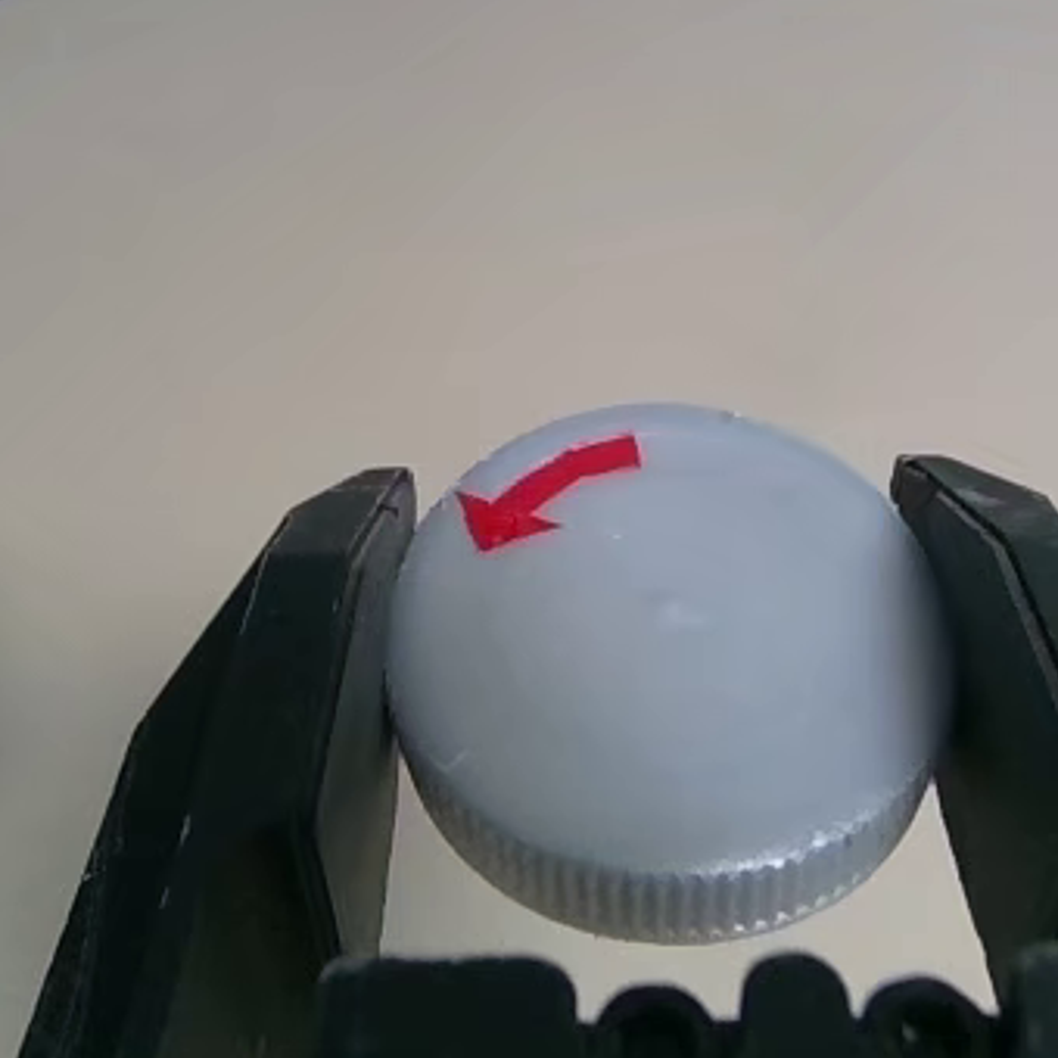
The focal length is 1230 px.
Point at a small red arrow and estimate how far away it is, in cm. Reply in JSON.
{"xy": [552, 486], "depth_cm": 11.6}
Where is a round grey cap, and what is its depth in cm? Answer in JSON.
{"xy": [670, 673], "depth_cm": 10.1}
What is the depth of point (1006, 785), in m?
0.094
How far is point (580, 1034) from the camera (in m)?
0.061
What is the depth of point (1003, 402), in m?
0.478
